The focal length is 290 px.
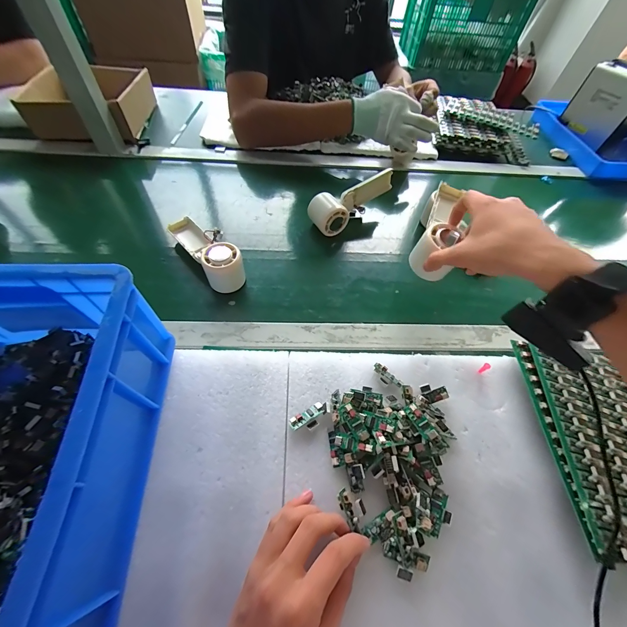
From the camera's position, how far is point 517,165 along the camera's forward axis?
69.9 centimetres

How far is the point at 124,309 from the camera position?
0.24 meters

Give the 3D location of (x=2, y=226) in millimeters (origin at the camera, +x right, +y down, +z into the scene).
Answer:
(-571, -159, 539)

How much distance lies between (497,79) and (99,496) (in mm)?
2959

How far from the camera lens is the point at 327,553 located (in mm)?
226

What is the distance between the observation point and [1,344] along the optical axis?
34.5cm

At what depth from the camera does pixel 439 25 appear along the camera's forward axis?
1.85 meters

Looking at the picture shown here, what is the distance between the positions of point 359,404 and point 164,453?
203 mm

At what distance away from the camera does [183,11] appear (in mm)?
1659

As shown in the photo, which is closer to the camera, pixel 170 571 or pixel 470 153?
pixel 170 571

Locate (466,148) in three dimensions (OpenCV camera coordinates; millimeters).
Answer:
(364, -393, 697)

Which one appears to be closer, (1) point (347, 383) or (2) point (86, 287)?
(2) point (86, 287)

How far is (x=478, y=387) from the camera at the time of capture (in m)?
0.36

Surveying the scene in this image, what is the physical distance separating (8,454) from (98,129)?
0.57 metres

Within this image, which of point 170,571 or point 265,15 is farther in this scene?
point 265,15

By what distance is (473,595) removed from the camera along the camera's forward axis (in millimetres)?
255

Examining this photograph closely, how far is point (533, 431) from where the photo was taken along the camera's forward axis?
328 mm

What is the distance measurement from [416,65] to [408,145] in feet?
6.62

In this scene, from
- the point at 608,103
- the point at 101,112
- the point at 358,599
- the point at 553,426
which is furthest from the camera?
the point at 608,103

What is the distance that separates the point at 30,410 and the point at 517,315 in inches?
18.53

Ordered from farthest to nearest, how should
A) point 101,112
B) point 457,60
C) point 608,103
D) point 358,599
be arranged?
point 457,60, point 608,103, point 101,112, point 358,599

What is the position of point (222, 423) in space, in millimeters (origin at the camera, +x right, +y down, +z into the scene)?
(-96, 116, 311)

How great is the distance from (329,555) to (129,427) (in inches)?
8.26
